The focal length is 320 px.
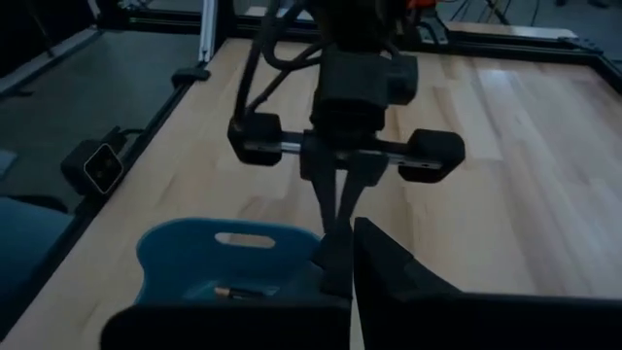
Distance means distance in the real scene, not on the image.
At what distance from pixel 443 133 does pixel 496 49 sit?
499 mm

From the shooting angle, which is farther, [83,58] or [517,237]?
[83,58]

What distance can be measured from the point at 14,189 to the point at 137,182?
136.7cm

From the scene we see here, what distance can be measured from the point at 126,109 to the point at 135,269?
1695 millimetres

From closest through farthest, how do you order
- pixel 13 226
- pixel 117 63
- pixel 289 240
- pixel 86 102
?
pixel 289 240
pixel 13 226
pixel 86 102
pixel 117 63

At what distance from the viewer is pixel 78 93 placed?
1.789 m

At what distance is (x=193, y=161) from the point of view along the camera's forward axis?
0.398 m

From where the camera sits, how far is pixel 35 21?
199.2cm

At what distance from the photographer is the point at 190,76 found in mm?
529

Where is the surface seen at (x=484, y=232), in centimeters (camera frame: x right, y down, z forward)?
(18.1, 6.0, 33.6)

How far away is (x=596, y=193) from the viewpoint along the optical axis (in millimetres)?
379

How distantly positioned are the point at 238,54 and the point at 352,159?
0.451 meters

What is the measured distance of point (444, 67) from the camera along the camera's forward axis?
1.933 ft

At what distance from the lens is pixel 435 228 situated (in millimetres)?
337

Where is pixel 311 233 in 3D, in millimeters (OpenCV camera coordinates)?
(-2, 42, 237)

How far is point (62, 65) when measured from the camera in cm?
201.0

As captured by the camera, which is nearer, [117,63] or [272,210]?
[272,210]

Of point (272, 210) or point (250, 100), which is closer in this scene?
point (272, 210)

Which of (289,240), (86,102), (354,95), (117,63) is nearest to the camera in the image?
(354,95)

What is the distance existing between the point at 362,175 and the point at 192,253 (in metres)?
0.158

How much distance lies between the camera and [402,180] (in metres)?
0.385

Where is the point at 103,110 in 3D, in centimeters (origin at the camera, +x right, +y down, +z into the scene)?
(-112.7, -35.6, 168.3)

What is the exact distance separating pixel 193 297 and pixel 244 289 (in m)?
0.044
